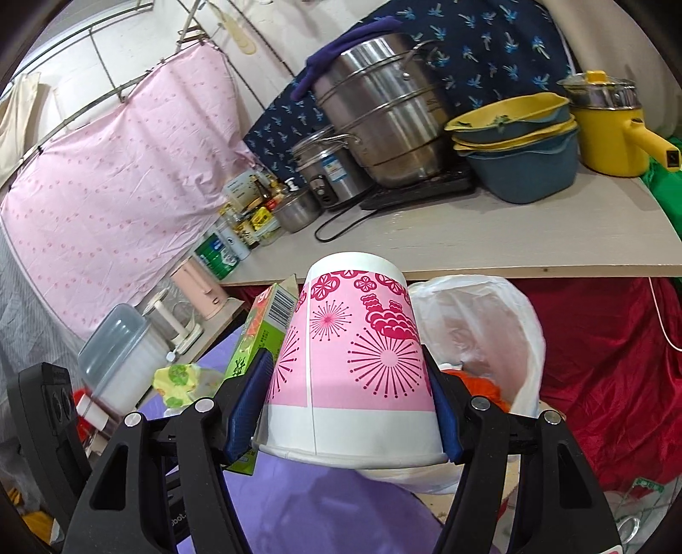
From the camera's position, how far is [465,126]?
0.38 metres

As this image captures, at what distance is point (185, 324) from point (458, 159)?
103.6cm

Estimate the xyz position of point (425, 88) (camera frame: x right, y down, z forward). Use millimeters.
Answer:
(157, -377, 379)

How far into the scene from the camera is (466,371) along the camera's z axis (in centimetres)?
37.4

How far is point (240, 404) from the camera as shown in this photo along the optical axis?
0.08 meters

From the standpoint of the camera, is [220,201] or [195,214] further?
[220,201]

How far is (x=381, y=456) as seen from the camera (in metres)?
0.07

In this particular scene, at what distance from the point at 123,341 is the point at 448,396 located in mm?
1059

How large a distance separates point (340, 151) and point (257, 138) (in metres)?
0.69

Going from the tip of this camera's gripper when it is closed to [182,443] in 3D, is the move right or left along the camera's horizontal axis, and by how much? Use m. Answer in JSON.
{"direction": "left", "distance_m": 0.046}

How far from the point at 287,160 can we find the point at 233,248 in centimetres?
50.3

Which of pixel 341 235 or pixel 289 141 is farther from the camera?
pixel 289 141

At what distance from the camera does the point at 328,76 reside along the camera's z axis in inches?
15.33

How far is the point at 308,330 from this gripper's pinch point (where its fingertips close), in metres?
0.04

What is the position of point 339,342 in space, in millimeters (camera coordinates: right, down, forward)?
(-1, 20, 92)

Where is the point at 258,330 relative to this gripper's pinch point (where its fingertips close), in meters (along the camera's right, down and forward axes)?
(-0.064, -0.003, 0.060)

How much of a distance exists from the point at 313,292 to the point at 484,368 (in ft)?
1.12

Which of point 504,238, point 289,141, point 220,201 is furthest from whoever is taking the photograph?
point 220,201

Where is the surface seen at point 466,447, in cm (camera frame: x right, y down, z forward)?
(3.6, 4.7, 6.0)

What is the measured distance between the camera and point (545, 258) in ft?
0.76

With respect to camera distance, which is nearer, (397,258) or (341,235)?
(397,258)

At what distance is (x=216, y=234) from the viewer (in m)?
1.06

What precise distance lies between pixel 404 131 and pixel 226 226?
2.954ft

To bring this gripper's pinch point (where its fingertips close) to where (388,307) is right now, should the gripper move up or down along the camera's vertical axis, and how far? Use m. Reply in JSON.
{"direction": "up", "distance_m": 0.028}

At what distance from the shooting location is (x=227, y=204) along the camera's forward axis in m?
1.21

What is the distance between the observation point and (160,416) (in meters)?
0.49

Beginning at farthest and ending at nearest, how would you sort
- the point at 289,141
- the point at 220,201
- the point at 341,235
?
the point at 220,201 → the point at 289,141 → the point at 341,235
